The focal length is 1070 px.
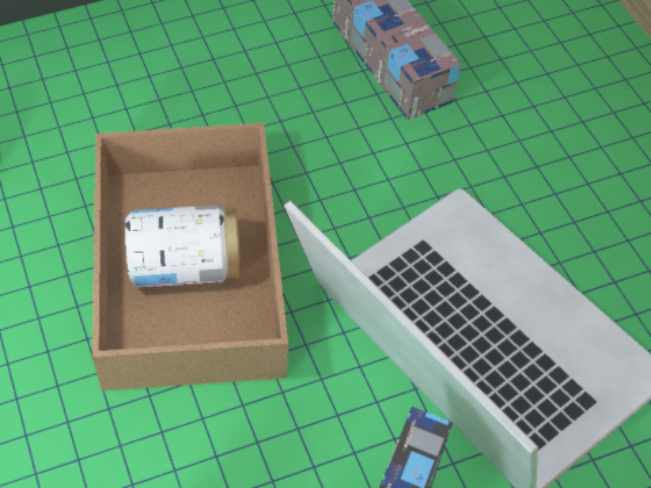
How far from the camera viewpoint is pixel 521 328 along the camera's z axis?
1.19m

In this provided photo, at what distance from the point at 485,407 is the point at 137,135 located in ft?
1.79

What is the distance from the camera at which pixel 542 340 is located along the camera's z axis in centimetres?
118.4

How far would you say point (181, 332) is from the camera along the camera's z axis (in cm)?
117.5

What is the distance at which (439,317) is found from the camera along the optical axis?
119.2 centimetres

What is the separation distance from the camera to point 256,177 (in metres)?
1.30

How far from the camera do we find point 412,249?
1.24 meters

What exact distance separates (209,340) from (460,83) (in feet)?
1.65

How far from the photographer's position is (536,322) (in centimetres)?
119.6

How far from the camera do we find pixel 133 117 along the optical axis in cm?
135.5

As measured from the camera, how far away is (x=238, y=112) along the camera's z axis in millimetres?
1368

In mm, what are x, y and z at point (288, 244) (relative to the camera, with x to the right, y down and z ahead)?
(-43, 0, 1254)

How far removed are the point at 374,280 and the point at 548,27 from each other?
496 mm

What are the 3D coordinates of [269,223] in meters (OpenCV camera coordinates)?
(-0.062, -0.023, 1.177)

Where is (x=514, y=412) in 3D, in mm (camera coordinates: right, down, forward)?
(195, 175, 1131)
